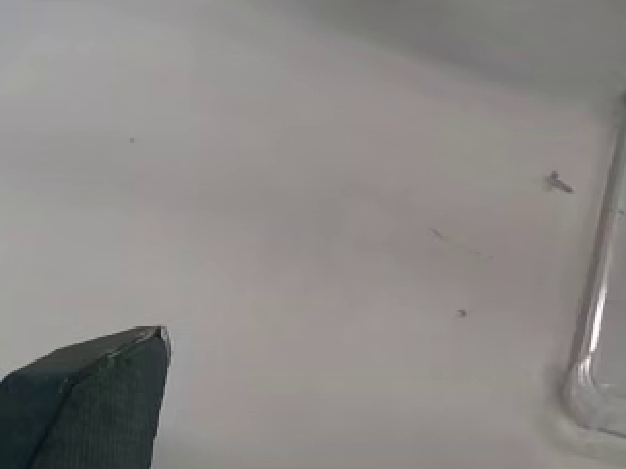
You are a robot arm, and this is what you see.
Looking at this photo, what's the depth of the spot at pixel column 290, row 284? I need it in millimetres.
I'd estimate 205 mm.
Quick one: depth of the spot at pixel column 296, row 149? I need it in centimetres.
Its depth is about 23.5 cm.
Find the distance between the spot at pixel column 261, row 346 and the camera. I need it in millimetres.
193 mm or so.
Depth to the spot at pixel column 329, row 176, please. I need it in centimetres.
That's 22.9 cm.
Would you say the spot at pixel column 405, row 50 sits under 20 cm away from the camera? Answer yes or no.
no
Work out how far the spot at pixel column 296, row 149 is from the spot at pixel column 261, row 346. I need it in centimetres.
Close to 6.6 cm.
